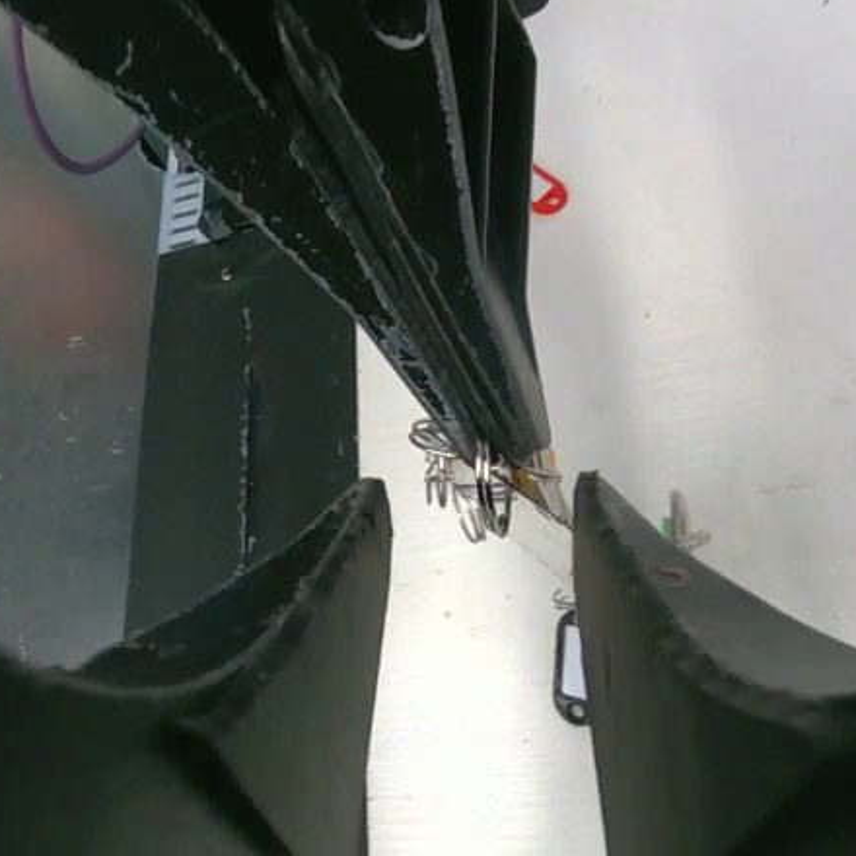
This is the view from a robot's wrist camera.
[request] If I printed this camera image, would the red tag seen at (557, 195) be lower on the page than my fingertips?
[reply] no
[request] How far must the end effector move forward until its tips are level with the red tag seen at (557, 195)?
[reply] 28.3 cm
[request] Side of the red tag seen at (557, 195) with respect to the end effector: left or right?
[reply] right
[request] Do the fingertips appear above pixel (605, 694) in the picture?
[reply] yes
